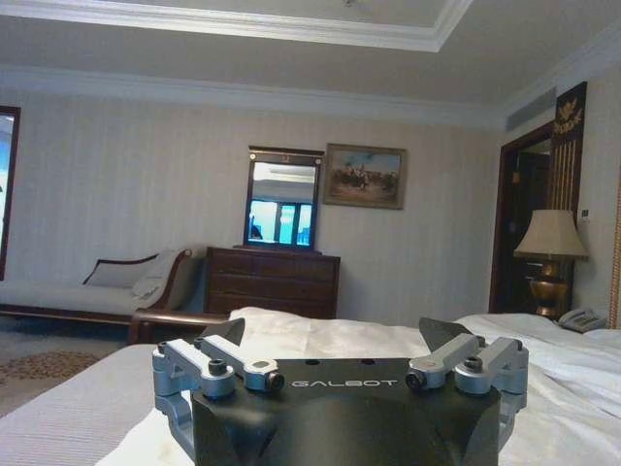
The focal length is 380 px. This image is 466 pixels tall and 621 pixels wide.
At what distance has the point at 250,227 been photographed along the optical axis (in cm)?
372.9

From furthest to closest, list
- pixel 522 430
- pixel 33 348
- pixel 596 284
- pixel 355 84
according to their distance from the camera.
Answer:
pixel 355 84
pixel 33 348
pixel 596 284
pixel 522 430

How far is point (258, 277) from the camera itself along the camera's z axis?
10.729ft

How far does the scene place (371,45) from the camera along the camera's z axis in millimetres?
2821

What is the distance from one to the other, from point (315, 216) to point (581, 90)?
90.56 inches

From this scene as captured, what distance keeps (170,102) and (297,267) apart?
2108 millimetres

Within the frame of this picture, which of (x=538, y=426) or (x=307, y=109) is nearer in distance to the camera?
(x=538, y=426)

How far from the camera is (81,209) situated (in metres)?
3.745

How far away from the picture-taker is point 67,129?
3761 mm

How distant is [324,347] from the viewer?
1267 mm

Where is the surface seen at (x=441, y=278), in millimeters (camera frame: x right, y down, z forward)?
(1281, 401, 3782)

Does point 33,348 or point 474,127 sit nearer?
point 33,348

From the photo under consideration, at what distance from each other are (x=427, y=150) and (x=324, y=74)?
1266mm

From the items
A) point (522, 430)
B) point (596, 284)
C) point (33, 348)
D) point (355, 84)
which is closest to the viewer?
point (522, 430)

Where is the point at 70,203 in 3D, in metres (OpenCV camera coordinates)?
(-2.379, -0.338, 3.744)

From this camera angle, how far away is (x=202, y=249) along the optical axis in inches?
127.63

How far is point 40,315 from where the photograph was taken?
3050 mm

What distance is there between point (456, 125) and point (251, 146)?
2.051 meters

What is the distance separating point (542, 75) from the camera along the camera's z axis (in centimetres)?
307.1

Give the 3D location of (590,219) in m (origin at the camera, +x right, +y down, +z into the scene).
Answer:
(1.832, -0.117, 2.489)

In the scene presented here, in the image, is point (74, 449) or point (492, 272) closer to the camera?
point (74, 449)

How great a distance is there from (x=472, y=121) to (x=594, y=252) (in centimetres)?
189.2

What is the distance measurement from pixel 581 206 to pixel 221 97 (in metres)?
3.212
